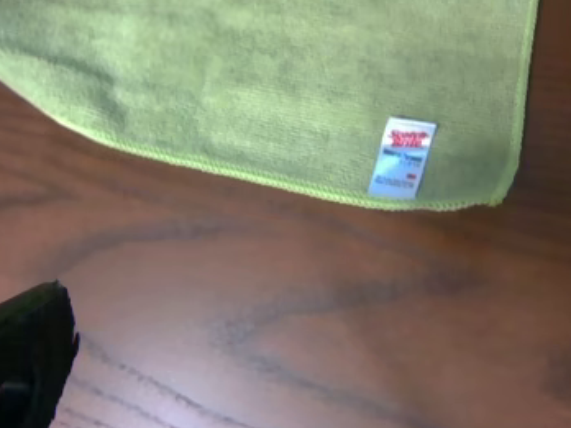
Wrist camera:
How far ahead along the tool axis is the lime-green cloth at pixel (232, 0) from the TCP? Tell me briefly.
Looks like 0.199 meters.

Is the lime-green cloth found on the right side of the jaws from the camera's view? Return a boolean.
false

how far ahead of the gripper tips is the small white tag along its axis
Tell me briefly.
0.144 meters or so.

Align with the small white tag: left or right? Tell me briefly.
From what I can see, right.

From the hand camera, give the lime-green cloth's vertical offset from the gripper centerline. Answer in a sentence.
Go 0.023 meters up.

